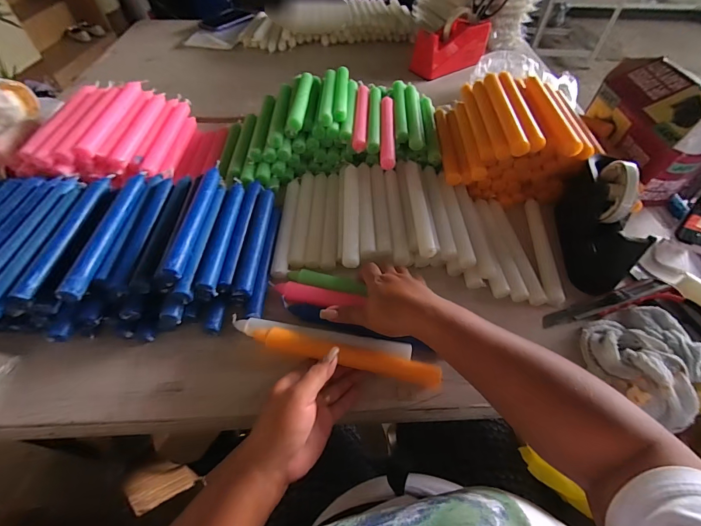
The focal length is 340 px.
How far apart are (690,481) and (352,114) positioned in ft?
1.975

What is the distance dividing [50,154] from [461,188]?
2.023 feet

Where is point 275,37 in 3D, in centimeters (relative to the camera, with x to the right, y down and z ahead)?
(-20.8, -62.9, 95.7)

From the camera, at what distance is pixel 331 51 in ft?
3.159

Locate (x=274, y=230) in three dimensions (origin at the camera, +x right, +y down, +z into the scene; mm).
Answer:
(-112, -50, 515)

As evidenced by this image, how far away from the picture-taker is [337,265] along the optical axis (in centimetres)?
47.7

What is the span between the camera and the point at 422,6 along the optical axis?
1.033 meters

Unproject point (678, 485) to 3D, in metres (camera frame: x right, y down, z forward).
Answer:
(0.218, 0.148, 0.219)

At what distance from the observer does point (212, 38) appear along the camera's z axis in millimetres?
974

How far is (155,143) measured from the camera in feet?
1.922

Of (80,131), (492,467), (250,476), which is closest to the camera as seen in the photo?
(250,476)

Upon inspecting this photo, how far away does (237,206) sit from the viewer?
1.664 feet

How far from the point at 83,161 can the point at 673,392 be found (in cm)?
82.4

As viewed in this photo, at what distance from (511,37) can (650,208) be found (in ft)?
2.241

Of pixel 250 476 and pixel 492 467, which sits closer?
pixel 250 476

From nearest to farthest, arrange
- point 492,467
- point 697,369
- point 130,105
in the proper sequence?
point 697,369 < point 492,467 < point 130,105

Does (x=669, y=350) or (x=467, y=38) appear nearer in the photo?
(x=669, y=350)

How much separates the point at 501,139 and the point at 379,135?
7.49 inches

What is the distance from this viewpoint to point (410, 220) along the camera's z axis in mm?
496

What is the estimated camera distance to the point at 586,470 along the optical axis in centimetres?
26.9

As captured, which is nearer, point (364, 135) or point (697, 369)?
point (697, 369)

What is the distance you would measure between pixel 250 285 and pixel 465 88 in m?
0.525

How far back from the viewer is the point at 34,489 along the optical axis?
3.065ft
